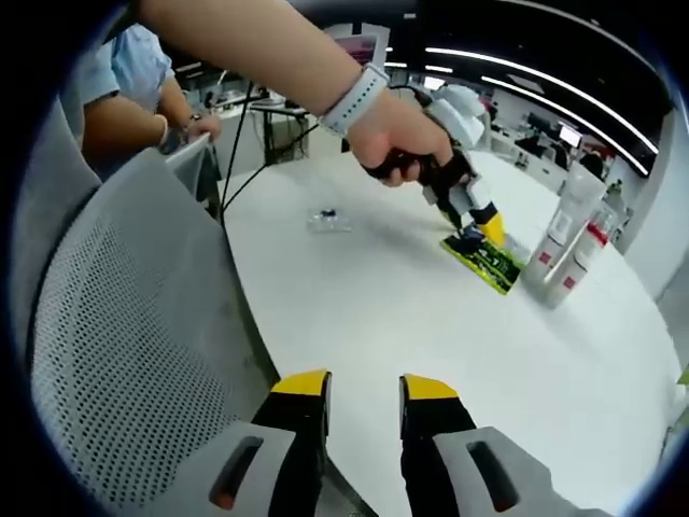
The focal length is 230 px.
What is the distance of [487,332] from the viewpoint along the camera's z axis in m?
0.208

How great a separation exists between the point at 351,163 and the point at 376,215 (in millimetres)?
230

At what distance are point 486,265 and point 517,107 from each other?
6.008 meters

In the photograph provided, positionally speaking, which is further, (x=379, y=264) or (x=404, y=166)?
(x=379, y=264)

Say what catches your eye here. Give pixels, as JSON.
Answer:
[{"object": "grey mesh chair", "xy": [118, 323]}, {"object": "small clear wrapper", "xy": [328, 220]}]

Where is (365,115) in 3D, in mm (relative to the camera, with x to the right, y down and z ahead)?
(5, -123, 151)

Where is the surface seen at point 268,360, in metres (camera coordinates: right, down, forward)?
(-0.077, 0.077, 0.173)

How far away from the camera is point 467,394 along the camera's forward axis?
0.162 metres

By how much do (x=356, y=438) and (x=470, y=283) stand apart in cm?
21.3

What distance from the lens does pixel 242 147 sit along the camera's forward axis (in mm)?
1369

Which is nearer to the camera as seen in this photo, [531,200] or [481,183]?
[481,183]

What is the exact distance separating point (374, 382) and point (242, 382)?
4.25 inches

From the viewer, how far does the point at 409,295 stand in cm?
23.5

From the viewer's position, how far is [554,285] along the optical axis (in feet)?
0.730

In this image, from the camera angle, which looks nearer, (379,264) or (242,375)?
(242,375)

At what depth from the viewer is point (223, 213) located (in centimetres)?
31.0

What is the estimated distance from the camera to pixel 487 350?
19.3 centimetres

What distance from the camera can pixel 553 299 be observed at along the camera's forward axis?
227 millimetres
